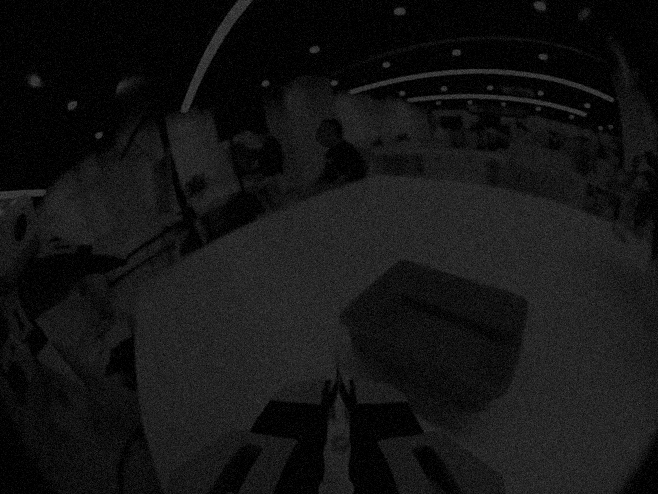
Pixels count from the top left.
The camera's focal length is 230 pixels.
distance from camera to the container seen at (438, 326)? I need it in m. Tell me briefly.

Around 0.23 m.

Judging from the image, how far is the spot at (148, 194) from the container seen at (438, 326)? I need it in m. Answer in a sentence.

It comes to 4.28 m.

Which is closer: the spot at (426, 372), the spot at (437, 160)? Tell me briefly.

Going with the spot at (426, 372).

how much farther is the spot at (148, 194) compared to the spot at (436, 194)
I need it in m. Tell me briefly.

Something like 2.20 m.

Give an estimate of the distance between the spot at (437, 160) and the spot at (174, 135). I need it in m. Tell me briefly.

Close to 4.09 m.

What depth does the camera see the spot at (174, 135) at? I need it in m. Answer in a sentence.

It's roughly 2.96 m from the lens.

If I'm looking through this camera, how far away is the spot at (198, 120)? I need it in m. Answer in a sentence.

It's 3.13 m away.

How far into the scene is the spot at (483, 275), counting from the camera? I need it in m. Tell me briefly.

Roughly 0.29 m from the viewpoint.

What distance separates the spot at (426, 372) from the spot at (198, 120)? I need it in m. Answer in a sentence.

That's roughly 4.52 m.

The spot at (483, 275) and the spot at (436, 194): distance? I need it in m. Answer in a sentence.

I get 0.48 m.

